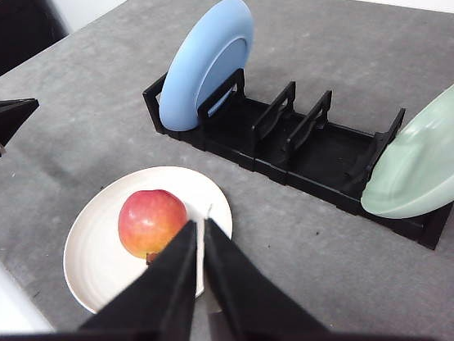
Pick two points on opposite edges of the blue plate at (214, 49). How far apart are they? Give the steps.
Physical span ~ 18.4 cm
Edge pixels: (161, 120), (248, 8)
Span in pixels = sqrt((248 - 161)**2 + (120 - 8)**2) = 142 px
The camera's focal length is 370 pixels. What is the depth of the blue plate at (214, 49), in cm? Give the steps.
Depth = focal length * physical span / span in pixels = 370 * 18.4 / 142 = 47.9 cm
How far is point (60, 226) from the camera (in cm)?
49.6
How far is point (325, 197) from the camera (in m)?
0.44
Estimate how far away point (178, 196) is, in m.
0.49
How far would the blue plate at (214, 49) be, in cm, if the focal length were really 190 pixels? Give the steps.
Depth = focal length * physical span / span in pixels = 190 * 18.4 / 142 = 24.6 cm
